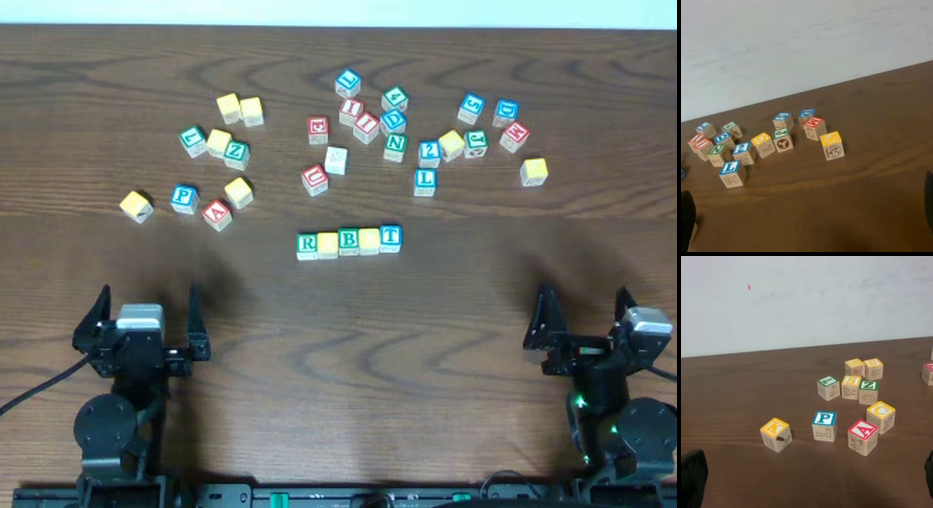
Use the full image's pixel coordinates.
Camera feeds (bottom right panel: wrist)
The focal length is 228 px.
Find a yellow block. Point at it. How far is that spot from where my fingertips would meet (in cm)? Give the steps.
Where the fingertips would meet: at (812, 462), depth: about 9.5 cm
Yellow block: at (775, 434), depth: about 30.3 cm
Forward = object depth - fingertip depth = 30.3 - 9.5 = 20.8 cm
Right of the fingertips: about -5.0 cm
Down from the fingertips: about 3.5 cm
Distance = sqrt(forward^2 + right^2 + down^2) = sqrt(20.8^2 + (-5.0)^2 + 3.5^2) = 21.7 cm
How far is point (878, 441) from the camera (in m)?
0.313
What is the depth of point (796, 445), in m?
0.324
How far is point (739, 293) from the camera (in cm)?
56.7
